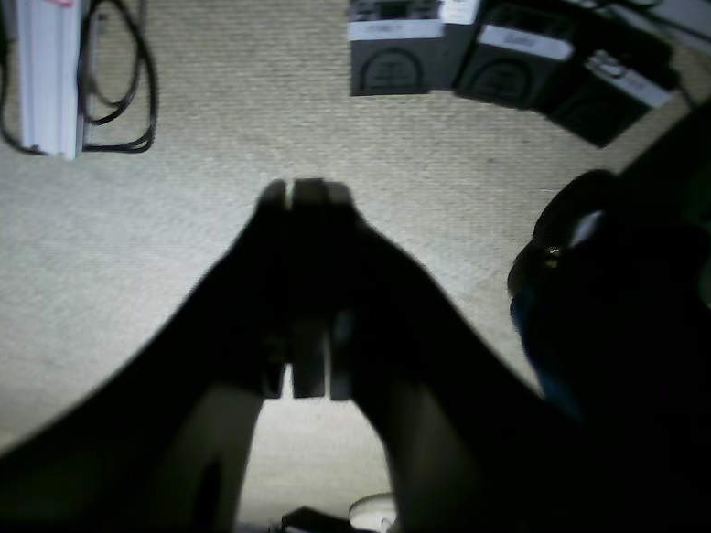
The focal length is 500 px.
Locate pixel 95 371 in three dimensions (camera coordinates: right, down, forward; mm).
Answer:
(-503, 204, 942)

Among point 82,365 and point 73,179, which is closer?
point 73,179

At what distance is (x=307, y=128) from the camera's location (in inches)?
24.30

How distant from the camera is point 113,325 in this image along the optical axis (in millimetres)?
855

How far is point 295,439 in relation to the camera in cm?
109.8

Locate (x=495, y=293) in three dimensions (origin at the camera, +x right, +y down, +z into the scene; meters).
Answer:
(0.228, 0.043, 0.850)

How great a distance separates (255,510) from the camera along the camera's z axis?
135.4 centimetres

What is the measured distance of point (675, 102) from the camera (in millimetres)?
623

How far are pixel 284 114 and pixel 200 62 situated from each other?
0.369 feet

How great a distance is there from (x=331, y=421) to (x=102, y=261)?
0.56 meters

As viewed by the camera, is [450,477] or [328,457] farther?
[328,457]

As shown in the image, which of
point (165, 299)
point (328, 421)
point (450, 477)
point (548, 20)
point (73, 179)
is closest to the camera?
point (450, 477)

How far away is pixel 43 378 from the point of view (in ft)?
3.13

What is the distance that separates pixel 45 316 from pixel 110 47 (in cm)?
51.6

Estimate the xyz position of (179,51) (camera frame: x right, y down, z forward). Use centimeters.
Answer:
(-19.7, -24.0, 53.9)

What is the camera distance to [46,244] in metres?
0.72

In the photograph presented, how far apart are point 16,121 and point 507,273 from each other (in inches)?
28.61

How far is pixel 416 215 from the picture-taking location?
0.73 m

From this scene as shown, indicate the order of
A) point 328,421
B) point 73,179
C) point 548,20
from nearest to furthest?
1. point 548,20
2. point 73,179
3. point 328,421

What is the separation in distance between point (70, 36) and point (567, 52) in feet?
1.68

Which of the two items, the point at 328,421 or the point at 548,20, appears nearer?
the point at 548,20

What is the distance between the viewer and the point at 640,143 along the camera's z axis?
0.66 metres

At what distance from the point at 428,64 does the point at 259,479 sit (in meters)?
1.06
